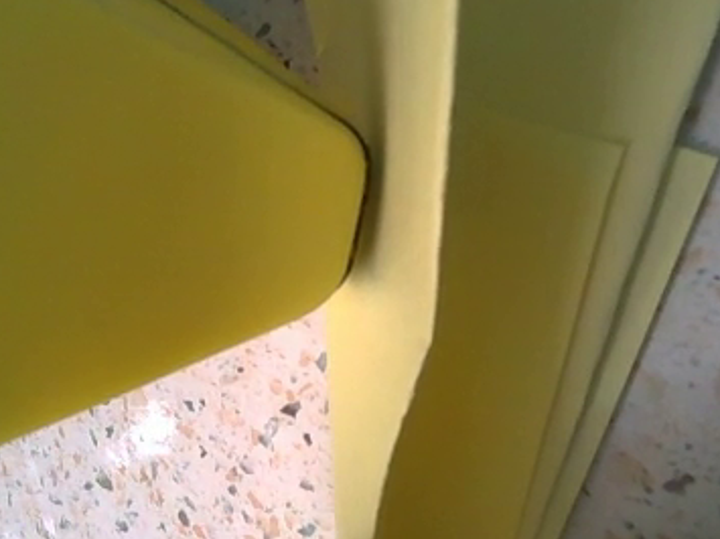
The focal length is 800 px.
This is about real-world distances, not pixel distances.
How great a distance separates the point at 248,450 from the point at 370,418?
2.8cm

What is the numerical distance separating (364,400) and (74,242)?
0.044 metres

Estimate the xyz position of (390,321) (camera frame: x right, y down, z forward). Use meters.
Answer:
(0.003, 0.005, 0.080)

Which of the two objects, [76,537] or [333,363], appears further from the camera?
[76,537]

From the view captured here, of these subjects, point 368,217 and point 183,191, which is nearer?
point 183,191

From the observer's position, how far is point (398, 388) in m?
0.081

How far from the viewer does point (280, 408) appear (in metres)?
0.103

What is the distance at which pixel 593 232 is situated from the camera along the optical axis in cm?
7.2

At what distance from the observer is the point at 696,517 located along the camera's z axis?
0.071 meters

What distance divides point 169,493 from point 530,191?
0.077 m

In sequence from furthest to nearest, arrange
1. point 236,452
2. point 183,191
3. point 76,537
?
point 76,537 → point 236,452 → point 183,191

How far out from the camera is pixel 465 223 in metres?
0.076

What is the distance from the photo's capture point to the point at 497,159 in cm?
7.4

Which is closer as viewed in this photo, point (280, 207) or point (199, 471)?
point (280, 207)

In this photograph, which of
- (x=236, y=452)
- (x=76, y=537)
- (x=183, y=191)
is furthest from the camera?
(x=76, y=537)

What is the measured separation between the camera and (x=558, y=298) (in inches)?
2.92

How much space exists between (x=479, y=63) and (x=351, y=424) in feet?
0.136

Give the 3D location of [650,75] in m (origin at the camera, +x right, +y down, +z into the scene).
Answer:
(0.024, -0.016, 0.068)

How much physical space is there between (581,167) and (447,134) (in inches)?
0.48

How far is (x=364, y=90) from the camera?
80 mm

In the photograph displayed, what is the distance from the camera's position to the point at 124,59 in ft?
0.159

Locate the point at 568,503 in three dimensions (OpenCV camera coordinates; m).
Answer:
(0.021, 0.023, 0.078)

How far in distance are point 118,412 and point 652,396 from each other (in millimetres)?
86
